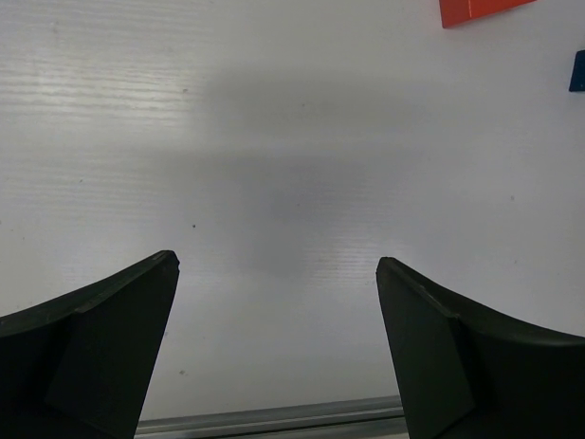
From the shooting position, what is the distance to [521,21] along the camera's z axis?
27.1 centimetres

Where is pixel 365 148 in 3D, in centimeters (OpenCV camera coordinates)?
(5.4, -5.2, 27.4)

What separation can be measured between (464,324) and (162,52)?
229 millimetres

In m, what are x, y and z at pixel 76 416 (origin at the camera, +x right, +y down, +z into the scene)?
(-0.048, 0.044, 0.081)

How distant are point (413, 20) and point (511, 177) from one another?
0.151m

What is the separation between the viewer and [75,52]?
0.220 meters

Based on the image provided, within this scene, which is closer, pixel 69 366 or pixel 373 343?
pixel 69 366

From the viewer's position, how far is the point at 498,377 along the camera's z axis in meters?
0.063

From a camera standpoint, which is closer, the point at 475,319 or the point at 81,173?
the point at 475,319

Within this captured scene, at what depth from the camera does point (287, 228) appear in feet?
0.918

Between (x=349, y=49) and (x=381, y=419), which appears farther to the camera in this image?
(x=381, y=419)

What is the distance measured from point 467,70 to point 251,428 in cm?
34.1

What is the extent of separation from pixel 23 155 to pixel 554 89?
0.386 m

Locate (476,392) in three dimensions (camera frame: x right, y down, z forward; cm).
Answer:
(3.5, 3.3, 7.0)

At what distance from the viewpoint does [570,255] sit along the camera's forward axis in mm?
345

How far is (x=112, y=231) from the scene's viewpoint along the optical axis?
0.254 m

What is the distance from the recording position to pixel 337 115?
0.263 meters

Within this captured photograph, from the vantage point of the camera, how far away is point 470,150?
0.293 meters

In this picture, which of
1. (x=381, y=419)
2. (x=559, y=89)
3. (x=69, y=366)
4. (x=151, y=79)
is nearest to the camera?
(x=69, y=366)

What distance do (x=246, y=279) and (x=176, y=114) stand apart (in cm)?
12.8

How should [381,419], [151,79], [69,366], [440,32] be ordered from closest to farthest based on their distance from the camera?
[69,366]
[151,79]
[440,32]
[381,419]

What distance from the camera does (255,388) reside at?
0.316 meters

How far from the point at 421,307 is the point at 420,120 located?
212 mm
